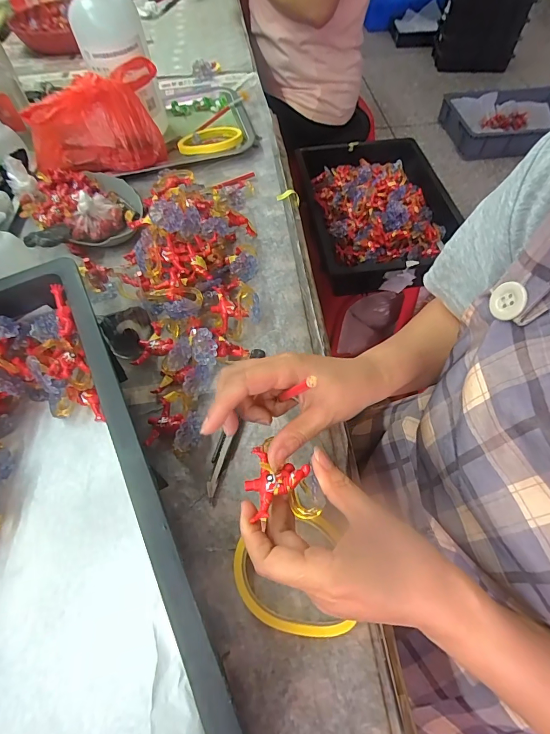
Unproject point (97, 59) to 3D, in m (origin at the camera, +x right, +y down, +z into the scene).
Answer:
(-0.238, -0.413, 0.502)

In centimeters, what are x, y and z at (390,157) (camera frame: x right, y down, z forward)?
(28.4, -51.6, 92.0)

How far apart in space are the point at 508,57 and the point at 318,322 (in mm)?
2377

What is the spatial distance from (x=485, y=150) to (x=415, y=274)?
1.34m

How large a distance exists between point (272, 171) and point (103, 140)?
0.808 feet

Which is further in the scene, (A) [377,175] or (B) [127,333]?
(A) [377,175]

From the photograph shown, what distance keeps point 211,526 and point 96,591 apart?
94mm

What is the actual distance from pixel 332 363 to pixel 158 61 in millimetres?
826

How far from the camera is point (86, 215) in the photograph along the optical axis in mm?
479

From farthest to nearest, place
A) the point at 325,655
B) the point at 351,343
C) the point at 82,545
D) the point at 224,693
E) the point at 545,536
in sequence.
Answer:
1. the point at 351,343
2. the point at 82,545
3. the point at 325,655
4. the point at 545,536
5. the point at 224,693

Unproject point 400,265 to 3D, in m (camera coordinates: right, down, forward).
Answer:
(0.241, -0.196, 0.719)

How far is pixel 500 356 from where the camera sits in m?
0.23

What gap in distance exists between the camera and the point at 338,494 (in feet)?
0.73

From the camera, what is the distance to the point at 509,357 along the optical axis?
0.755 feet

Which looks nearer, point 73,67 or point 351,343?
point 73,67

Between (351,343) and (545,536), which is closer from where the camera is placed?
(545,536)

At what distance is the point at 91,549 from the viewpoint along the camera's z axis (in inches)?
11.73

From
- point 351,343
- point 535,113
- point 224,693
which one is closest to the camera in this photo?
point 224,693

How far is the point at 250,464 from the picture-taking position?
0.34 metres

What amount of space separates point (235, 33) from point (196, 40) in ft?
0.28

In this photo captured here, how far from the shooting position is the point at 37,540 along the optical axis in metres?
0.30

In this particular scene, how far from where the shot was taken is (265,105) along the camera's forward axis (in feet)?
2.05

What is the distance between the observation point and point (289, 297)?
0.44 metres
